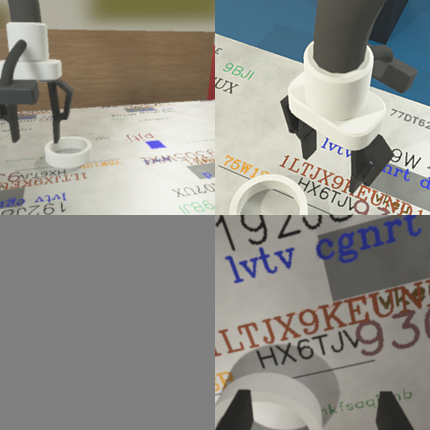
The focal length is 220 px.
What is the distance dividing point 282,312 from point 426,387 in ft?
0.441

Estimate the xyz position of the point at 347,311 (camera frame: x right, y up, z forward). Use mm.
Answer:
(18, 8, 164)

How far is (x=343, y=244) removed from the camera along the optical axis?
14.7 centimetres

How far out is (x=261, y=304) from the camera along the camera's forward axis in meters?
0.159

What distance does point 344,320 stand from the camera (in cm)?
16.7

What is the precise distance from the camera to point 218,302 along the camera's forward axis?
158mm

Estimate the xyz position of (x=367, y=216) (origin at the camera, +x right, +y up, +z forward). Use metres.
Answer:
(0.028, 0.066, 0.142)

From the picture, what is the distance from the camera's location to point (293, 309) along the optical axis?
0.162 meters

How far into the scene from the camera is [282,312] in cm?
16.2

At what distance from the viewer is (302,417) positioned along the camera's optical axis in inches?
6.59

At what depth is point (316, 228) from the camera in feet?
0.469

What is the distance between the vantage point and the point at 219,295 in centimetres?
15.6

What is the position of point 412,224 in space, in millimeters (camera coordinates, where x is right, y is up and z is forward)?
(57, 62, 144)
